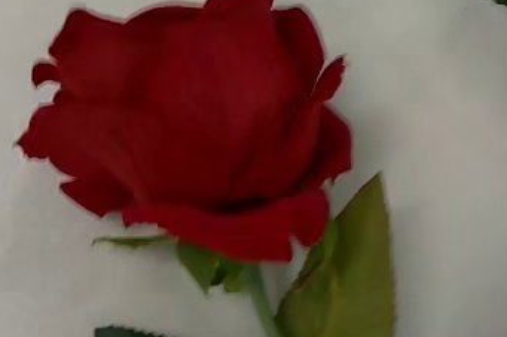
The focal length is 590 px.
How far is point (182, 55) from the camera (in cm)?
13.9
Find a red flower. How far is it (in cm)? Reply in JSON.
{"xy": [229, 123], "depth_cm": 13.9}
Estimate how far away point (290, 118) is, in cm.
15.4
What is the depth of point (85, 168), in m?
0.15
